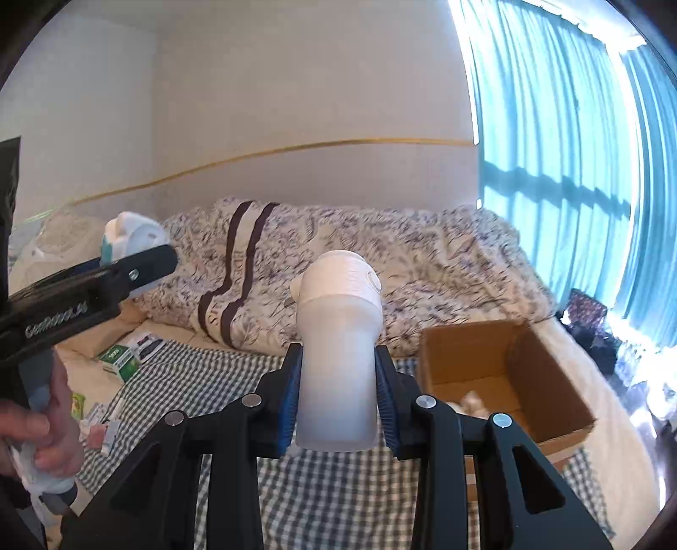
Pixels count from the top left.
What's the straight distance from point 238,217 over to point 549,252? I need it in centimetres. No need to be exact. roughly 176 centimetres
quick q: point 137,427 under 30 centimetres from the cam? no
How far is point 238,217 from where the picture was taken? I need it in centimetres. No need to be exact. Point 238,217 sits about 92 centimetres away.
Depth of point 187,232 from the viewer? I need it in centimetres. No need to be exact. Roughly 93 centimetres from the viewpoint.
